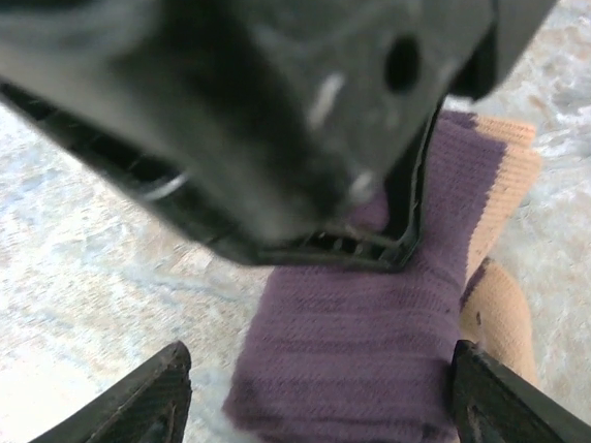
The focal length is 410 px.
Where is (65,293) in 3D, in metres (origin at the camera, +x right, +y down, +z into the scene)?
(-0.078, 0.025, 0.141)

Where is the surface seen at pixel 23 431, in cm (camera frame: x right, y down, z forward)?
(-8.2, 6.3, 12.5)

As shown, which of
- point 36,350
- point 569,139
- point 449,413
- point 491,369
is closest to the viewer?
point 491,369

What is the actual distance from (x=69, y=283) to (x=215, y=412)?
6.7 centimetres

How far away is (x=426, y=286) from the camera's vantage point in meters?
0.109

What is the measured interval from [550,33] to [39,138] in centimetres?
24.0

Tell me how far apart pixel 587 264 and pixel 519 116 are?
70mm

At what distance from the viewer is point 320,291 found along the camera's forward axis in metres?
0.113

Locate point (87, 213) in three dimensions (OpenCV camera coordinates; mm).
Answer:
(-77, -3, 152)

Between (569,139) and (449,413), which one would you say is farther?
(569,139)

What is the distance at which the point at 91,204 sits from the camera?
15.3 centimetres

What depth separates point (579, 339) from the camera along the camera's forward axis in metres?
0.138

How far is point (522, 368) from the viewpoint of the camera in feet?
0.404

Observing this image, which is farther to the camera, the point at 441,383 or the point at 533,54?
the point at 533,54

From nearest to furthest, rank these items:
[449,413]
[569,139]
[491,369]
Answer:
1. [491,369]
2. [449,413]
3. [569,139]

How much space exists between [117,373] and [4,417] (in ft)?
0.110

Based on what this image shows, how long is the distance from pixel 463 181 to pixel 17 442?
15.1cm

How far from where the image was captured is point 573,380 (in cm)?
13.3

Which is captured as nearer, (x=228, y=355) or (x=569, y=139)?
(x=228, y=355)

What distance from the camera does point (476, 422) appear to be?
80 mm

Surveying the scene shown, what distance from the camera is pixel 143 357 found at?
133mm

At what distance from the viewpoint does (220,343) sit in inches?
5.33
